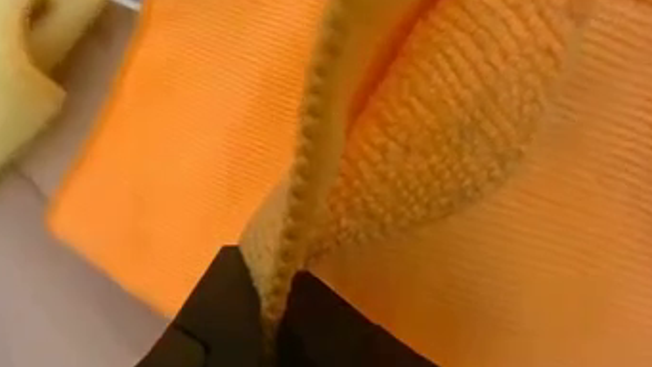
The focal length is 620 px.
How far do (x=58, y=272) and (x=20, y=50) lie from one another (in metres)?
0.101

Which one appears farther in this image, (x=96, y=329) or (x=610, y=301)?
(x=96, y=329)

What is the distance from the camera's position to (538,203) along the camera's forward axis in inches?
6.66

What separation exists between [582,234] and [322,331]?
0.373 ft

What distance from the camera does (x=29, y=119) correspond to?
23.8 centimetres

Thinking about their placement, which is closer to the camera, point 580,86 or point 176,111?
point 580,86

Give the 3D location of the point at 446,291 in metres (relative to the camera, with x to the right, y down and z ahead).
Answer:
(0.030, 0.028, 0.170)

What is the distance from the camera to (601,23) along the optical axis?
0.168 m

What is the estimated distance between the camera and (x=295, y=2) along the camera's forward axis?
0.208 metres

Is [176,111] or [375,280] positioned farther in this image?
[176,111]

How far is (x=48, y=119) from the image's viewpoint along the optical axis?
24.7 cm

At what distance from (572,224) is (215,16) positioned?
0.433 ft

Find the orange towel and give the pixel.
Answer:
(326,222)

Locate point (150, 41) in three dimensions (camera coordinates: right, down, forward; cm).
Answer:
(-6.7, -5.4, 22.8)

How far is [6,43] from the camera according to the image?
0.666 ft

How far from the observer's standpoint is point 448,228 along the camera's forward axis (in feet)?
0.551

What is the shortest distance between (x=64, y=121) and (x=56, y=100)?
21mm

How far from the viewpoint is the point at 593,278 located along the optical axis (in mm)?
171
